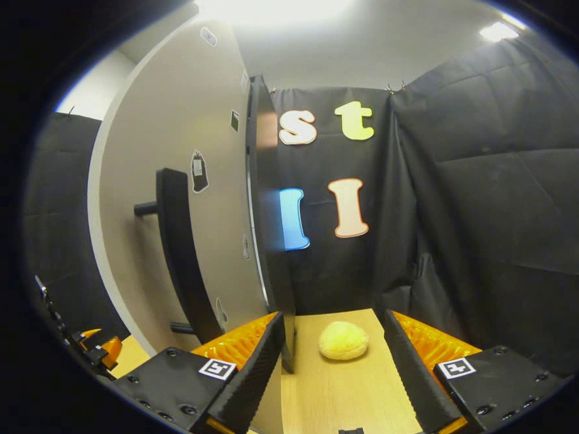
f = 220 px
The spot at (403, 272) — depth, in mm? Depth: 842 millimetres.
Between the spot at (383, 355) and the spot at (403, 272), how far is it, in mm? Roughly 510 millimetres in a straight line.
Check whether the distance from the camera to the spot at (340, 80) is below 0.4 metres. No
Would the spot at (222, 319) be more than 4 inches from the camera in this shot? Yes
